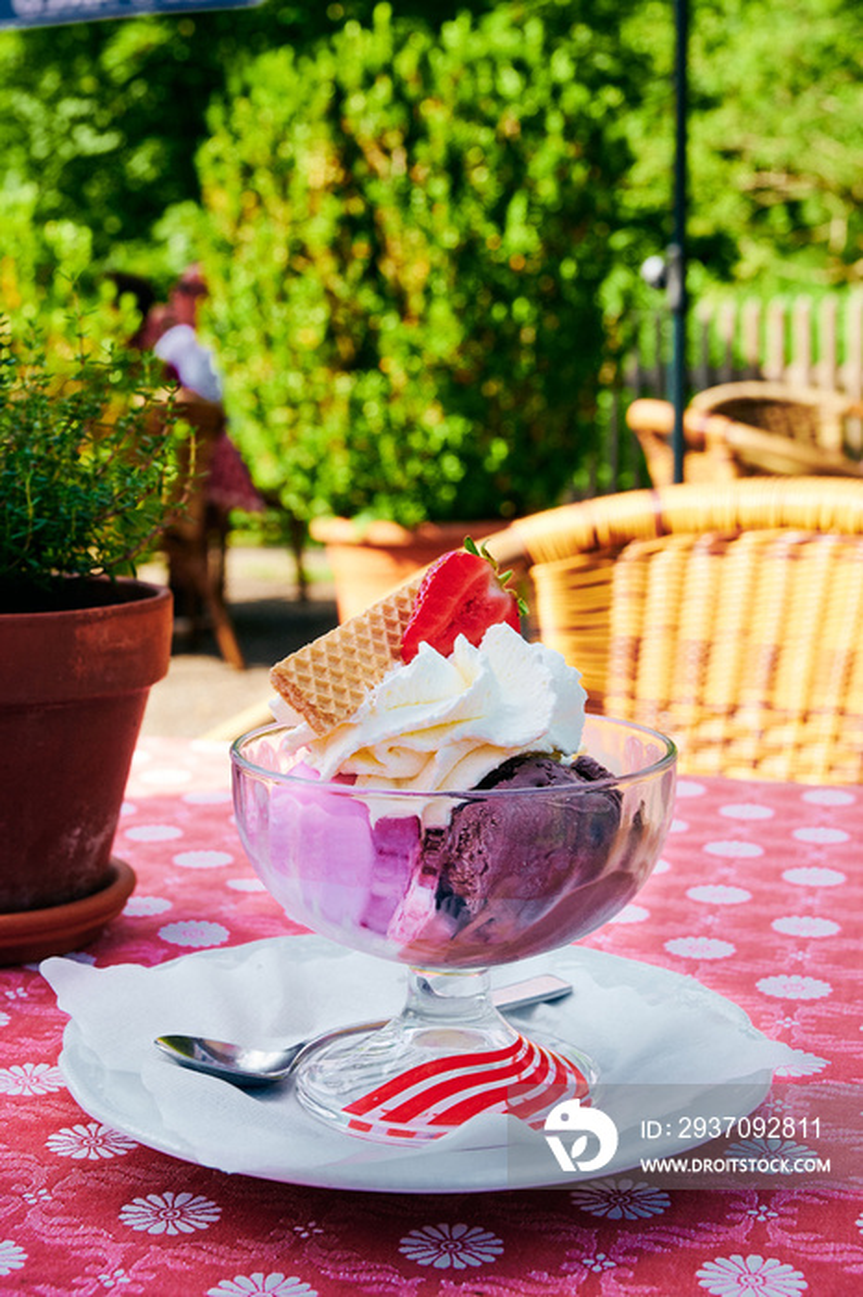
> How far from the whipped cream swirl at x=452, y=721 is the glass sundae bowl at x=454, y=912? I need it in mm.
About 56 millimeters, straight-line.
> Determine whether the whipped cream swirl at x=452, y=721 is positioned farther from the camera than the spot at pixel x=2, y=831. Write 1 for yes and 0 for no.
0
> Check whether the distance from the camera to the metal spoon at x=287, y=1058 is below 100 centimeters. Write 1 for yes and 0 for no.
1
